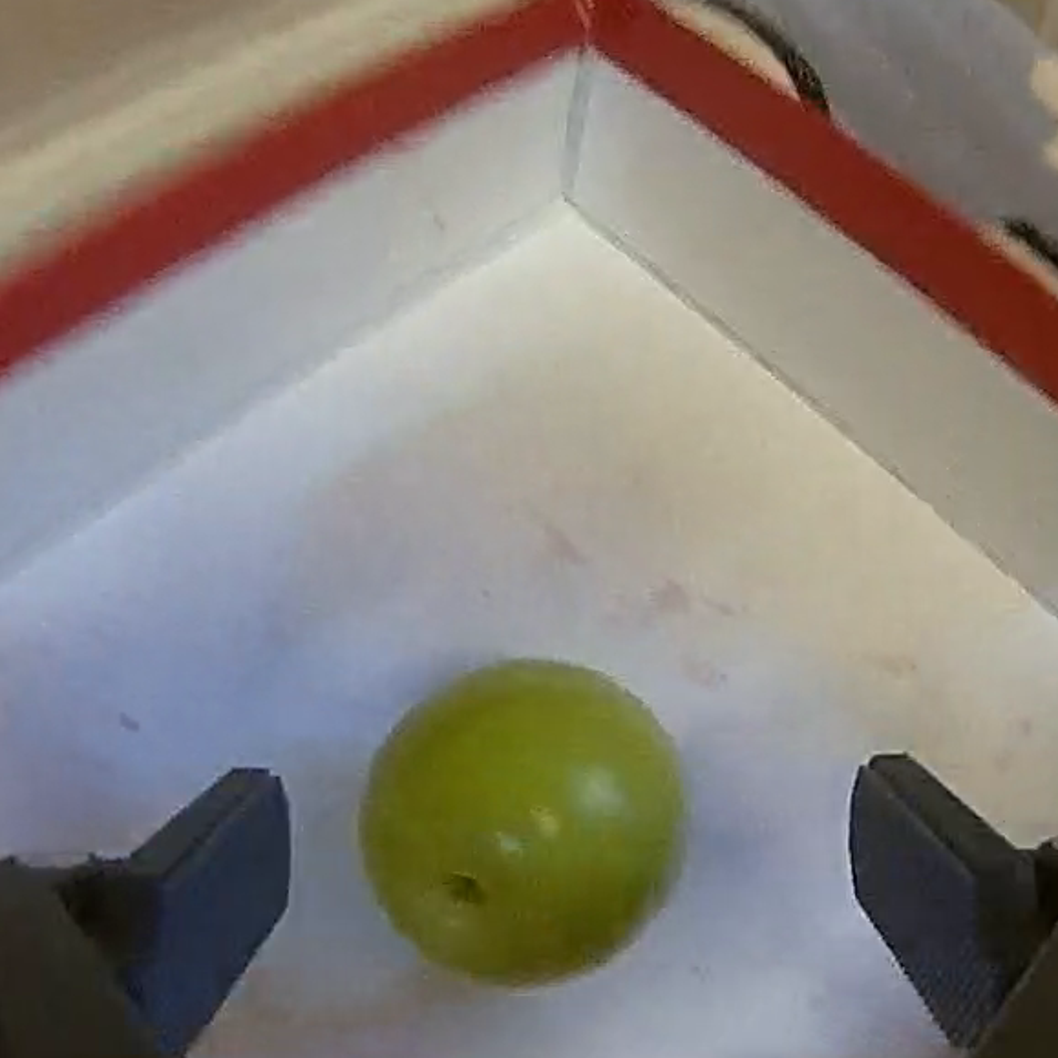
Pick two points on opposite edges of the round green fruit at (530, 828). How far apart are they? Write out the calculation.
Actual span ≈ 4.8 cm
Endpoints: (416, 706), (633, 938)
Span in the image = √((633 - 416)² + (938 - 706)²) = 318 px
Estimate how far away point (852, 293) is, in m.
0.26
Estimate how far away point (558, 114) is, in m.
0.29
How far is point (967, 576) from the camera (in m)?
0.27
